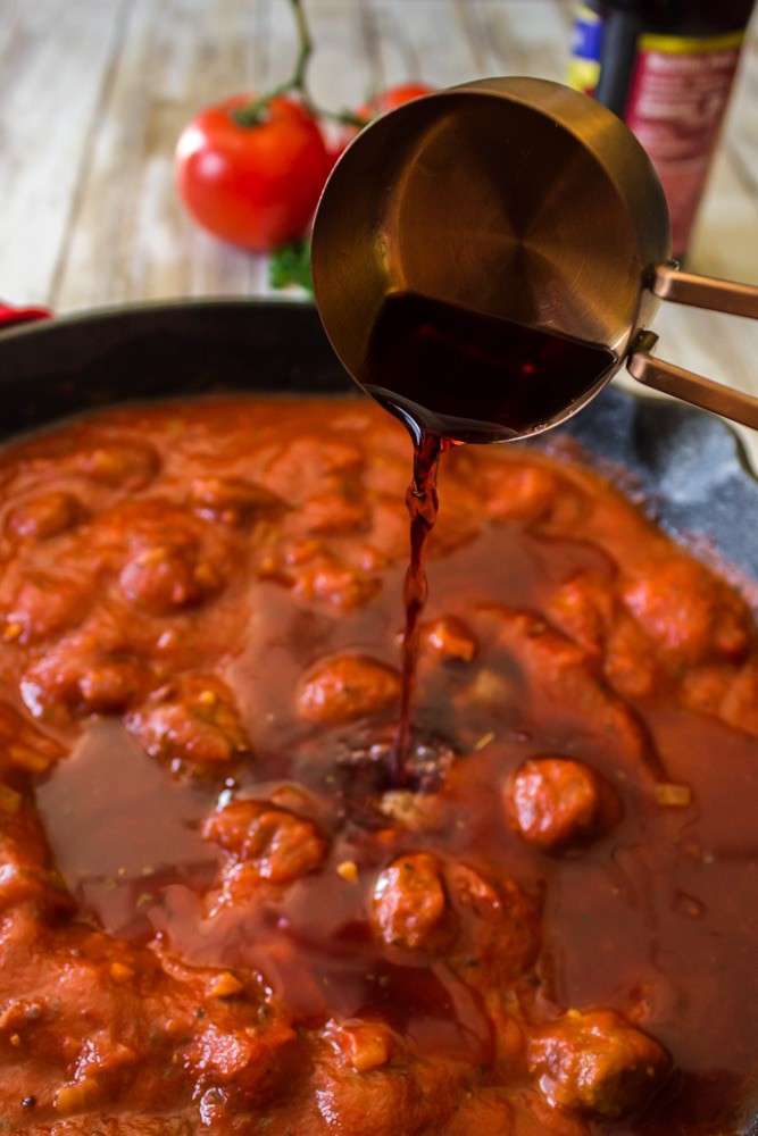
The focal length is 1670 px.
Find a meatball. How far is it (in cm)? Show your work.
Position in the image: (598, 1063)
Edges: (530, 1052), (666, 1075)
Apparent span = √((666 − 530)² + (1075 − 1052)²) = 138 px
Physical span ≈ 3.0 cm
Distance from the camera = focal length × physical span / apparent span = 1670 × 3.0 / 138 = 36.3 cm
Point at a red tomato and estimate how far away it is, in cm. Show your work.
Position in the image: (252, 173)
Edges: (176, 172), (327, 174)
Apparent span = √((327 − 176)² + (174 − 172)²) = 151 px
Physical span ≈ 5.9 cm
Distance from the camera = focal length × physical span / apparent span = 1670 × 5.9 / 151 = 65.3 cm
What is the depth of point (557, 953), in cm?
39.3
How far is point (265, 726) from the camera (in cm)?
43.2
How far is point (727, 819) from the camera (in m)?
0.420
